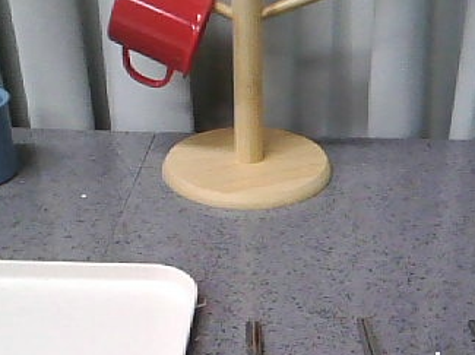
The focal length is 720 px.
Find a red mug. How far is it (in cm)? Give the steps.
Pixel: (160, 16)
Opposite edges: (111, 11), (198, 43)
Span in pixels = √((198 - 111)² + (43 - 11)²) = 93 px
True span ≈ 6.8 cm
Distance from the camera = focal length × true span / span in pixels = 720 × 6.8 / 93 = 52.6 cm
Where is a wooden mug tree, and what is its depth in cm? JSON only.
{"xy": [247, 165], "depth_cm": 62.9}
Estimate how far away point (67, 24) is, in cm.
67.8
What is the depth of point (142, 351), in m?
0.432
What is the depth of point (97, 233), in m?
0.548
